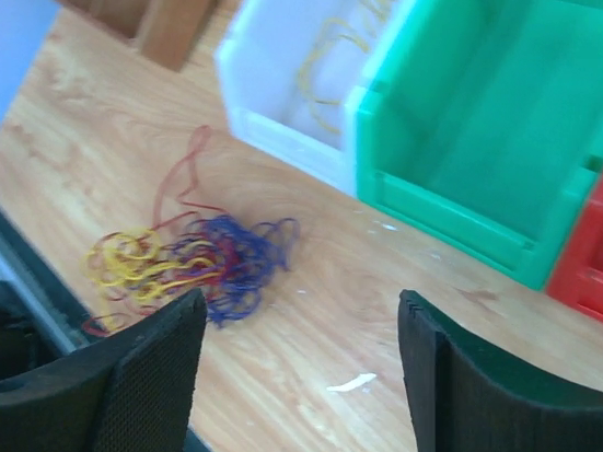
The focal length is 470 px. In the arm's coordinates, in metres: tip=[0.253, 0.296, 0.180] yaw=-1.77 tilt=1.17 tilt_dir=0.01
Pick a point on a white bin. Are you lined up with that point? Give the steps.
White bin: pixel (276, 32)
Spot straight below the gripper: (433, 331)
Offset right in the image ≈ -0.084 m
Offset up in the image ≈ 0.208 m
Image right, in the arm's axes = (cos(yaw), sin(yaw)) = (cos(-1.77), sin(-1.77)) = (-0.198, -0.980)
Image up, in the arm's axes = (-sin(yaw), cos(yaw)) = (0.980, -0.198)
Move = offset right * image right + offset up * image up = -0.084 * (-0.198, -0.980) + 0.208 * (0.980, -0.198) = (0.220, 0.041) m
Goal = tip + move = (0.253, 0.296) + (0.220, 0.041) = (0.473, 0.337) m
Length of the move = sqrt(0.220^2 + 0.041^2) = 0.224 m
Lined up (within 0.02 m)? 0.224 >= 0.02, so no
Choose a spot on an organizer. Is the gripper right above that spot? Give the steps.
Organizer: pixel (524, 61)
Spot straight below the gripper: (433, 331)
Offset right in the image ≈ 0.071 m
Offset up in the image ≈ 0.163 m
Image right, in the arm's axes = (cos(yaw), sin(yaw)) = (cos(-1.77), sin(-1.77)) = (-0.198, -0.980)
Image up, in the arm's axes = (-sin(yaw), cos(yaw)) = (0.980, -0.198)
Move = offset right * image right + offset up * image up = 0.071 * (-0.198, -0.980) + 0.163 * (0.980, -0.198) = (0.146, -0.102) m
Goal = tip + move = (0.253, 0.296) + (0.146, -0.102) = (0.399, 0.194) m
Length of the move = sqrt(0.146^2 + (-0.102)^2) = 0.178 m
Lined up (within 0.02 m)? 0.178 >= 0.02, so no
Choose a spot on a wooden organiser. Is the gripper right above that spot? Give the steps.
Wooden organiser: pixel (150, 12)
Spot straight below the gripper: (433, 331)
Offset right in the image ≈ -0.209 m
Offset up in the image ≈ 0.269 m
Image right, in the arm's axes = (cos(yaw), sin(yaw)) = (cos(-1.77), sin(-1.77)) = (-0.198, -0.980)
Image up, in the arm's axes = (-sin(yaw), cos(yaw)) = (0.980, -0.198)
Move = offset right * image right + offset up * image up = -0.209 * (-0.198, -0.980) + 0.269 * (0.980, -0.198) = (0.305, 0.152) m
Goal = tip + move = (0.253, 0.296) + (0.305, 0.152) = (0.558, 0.448) m
Length of the move = sqrt(0.305^2 + 0.152^2) = 0.341 m
Lined up (within 0.02 m)? 0.341 >= 0.02, so no
